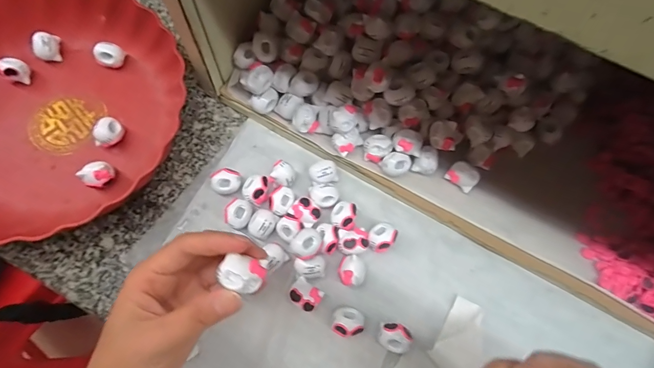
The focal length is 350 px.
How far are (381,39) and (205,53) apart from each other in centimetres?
14.7

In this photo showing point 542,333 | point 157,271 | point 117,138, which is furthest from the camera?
point 117,138

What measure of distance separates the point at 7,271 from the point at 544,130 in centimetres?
71.6

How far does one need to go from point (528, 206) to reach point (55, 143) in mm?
448

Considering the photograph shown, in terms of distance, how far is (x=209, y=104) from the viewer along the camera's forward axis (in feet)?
1.152

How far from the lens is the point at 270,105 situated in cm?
32.3

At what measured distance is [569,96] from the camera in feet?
1.116

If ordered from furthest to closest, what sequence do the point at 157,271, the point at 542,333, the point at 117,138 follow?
the point at 117,138 → the point at 542,333 → the point at 157,271

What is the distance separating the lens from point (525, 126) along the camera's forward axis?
30.6cm

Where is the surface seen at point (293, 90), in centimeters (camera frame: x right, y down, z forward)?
(-3.0, -8.2, 30.9)

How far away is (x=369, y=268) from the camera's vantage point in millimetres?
304

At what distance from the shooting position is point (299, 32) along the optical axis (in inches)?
12.09

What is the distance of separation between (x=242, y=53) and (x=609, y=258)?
1.184 feet

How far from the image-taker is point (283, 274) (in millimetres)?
292

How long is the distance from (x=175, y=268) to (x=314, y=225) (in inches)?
5.05

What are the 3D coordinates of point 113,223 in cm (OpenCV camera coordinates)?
(-18.9, 3.5, 30.7)

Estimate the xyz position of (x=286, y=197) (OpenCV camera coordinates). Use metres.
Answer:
(-0.035, 0.012, 0.303)

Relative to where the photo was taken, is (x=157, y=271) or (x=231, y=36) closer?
(x=157, y=271)

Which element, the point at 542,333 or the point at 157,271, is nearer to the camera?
the point at 157,271

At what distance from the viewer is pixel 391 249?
1.009 feet

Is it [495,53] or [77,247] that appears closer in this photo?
[77,247]

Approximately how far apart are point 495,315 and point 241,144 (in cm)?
27.0

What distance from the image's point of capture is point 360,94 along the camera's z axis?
11.79 inches
